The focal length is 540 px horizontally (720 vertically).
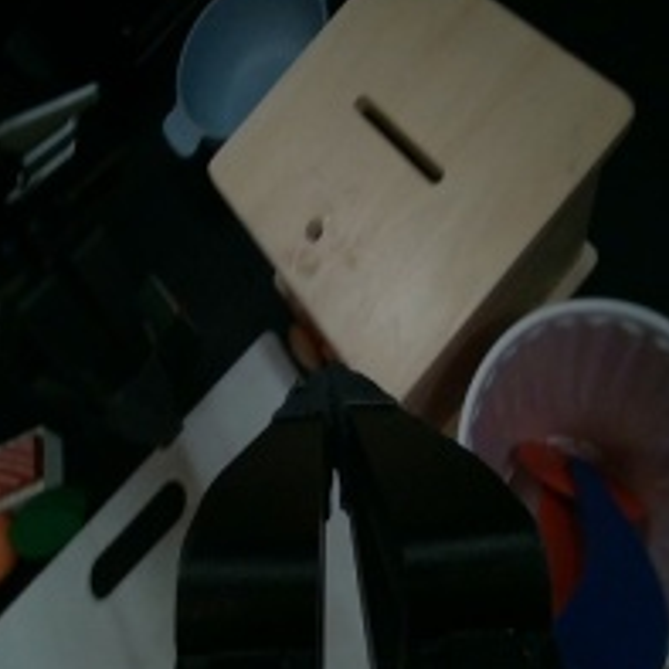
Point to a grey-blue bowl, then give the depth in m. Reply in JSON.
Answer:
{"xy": [242, 49], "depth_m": 0.407}

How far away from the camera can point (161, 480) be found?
34.9 cm

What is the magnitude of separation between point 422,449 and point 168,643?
278 mm

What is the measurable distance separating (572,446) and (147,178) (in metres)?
0.34

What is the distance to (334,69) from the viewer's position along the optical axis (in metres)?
0.26

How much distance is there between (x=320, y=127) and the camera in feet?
0.84

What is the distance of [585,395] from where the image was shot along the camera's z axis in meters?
0.25

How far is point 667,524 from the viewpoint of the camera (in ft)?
0.75

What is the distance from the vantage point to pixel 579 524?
0.757ft

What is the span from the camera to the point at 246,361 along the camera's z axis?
358mm

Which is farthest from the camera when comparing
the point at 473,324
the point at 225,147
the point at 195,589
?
the point at 225,147

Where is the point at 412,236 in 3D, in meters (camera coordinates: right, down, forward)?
(0.033, -0.031, 0.228)

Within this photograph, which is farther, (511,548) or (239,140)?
(239,140)

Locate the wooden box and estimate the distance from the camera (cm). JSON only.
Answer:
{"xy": [429, 168], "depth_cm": 24.0}

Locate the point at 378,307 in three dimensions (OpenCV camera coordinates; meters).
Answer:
(0.018, -0.008, 0.223)

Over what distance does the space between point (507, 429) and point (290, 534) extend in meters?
0.20

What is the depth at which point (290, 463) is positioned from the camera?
9.3 centimetres

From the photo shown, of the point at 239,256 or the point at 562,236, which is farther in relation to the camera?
the point at 239,256

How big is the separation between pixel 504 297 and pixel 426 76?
0.278ft
